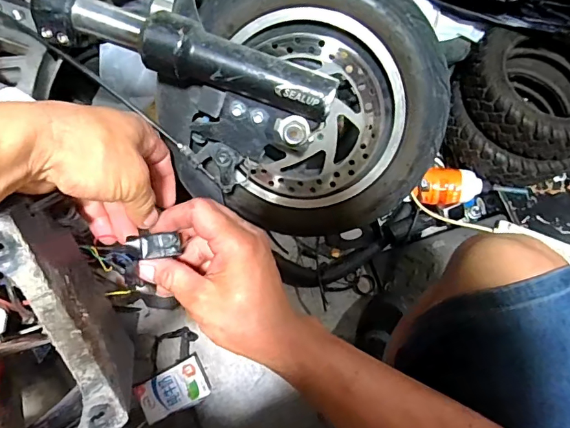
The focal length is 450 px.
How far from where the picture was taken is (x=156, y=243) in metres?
0.366

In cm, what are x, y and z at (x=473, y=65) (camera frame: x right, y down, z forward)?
(32.2, -25.5, 76.5)

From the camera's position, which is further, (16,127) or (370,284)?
(370,284)

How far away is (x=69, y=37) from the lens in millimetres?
330

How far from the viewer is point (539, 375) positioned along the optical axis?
0.366m

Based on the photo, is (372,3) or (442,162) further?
(442,162)

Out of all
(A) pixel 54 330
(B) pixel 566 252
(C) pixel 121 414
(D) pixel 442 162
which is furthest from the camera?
(D) pixel 442 162

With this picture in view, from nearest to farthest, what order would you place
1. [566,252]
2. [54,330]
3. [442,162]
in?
[54,330], [566,252], [442,162]

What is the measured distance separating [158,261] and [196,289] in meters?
0.041

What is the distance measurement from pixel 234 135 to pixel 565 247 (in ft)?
2.306

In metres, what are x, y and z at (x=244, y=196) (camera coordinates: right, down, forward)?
(-0.039, -0.017, 0.428)

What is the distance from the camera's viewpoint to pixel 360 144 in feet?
1.252

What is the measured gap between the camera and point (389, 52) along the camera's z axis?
14.13 inches

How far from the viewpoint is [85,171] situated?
26.9 centimetres

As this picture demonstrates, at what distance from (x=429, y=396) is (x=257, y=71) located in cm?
27.5

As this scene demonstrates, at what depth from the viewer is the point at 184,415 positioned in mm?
770

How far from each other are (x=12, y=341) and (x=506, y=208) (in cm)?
83.3

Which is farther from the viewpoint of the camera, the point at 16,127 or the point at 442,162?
the point at 442,162

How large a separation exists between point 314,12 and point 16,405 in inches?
18.06

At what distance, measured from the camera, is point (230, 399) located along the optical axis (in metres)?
0.784

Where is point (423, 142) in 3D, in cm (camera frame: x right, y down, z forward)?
(11.8, -6.1, 38.3)

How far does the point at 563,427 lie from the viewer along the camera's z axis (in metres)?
0.371

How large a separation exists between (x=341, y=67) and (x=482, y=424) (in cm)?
29.2
